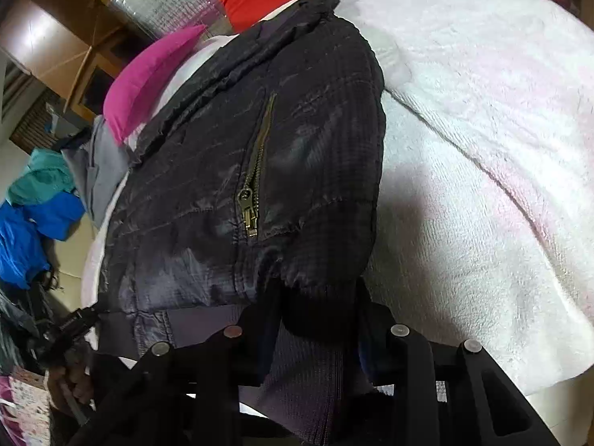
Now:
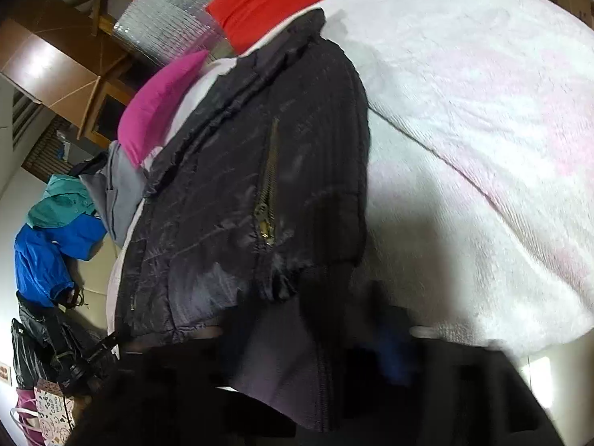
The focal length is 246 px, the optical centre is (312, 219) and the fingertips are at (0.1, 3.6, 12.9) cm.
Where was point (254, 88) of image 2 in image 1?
[254, 60]
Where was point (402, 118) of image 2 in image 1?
[438, 115]
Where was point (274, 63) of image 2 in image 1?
[280, 36]
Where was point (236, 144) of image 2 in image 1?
[227, 118]
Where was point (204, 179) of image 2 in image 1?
[189, 153]
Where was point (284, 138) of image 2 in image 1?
[281, 115]
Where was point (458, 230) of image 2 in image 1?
[501, 262]
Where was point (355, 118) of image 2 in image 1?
[374, 106]
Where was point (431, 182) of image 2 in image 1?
[473, 198]
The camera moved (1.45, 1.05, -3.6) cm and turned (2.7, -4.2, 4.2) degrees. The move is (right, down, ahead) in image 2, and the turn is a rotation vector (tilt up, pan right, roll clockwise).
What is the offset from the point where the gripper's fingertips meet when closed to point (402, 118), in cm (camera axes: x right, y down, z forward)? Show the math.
In image 1: (438, 115)
Lens distortion: too large to triangulate
Estimated depth ~ 15.9 cm
Right of the camera ~ 6.6 cm
Down from the camera ~ -7.3 cm
Offset = (right, down, depth) - fingertips = (6.6, -7.3, 15.9) - (0.1, 3.6, 12.9) = (6.5, -10.9, 3.0) cm
Would the fingertips close on that exact spot? no
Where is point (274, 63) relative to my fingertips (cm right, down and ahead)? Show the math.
In image 1: (280, 36)
Lens distortion: too large to triangulate
Estimated depth ~ 25.7 cm
Right of the camera ~ -4.6 cm
Down from the camera ~ -19.2 cm
Offset = (right, down, depth) - fingertips = (-4.6, -19.2, 25.7) - (0.1, 3.6, 12.9) = (-4.7, -22.8, 12.8) cm
Would the fingertips close on that exact spot? no
